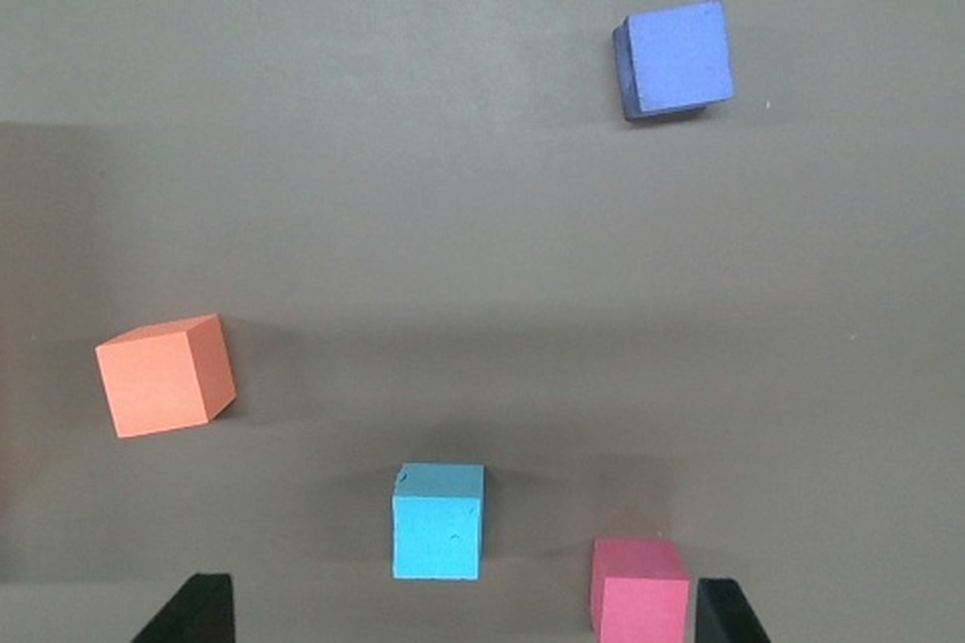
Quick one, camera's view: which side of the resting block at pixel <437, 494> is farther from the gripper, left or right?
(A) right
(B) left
(B)

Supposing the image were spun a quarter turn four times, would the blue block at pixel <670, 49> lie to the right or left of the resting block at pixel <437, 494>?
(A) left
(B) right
(B)

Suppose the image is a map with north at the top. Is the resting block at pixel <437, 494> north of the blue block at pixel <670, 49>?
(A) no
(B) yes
(A)

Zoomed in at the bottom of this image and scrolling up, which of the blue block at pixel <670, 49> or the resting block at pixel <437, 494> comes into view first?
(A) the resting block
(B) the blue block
(A)

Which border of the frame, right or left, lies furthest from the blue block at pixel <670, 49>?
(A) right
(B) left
(B)

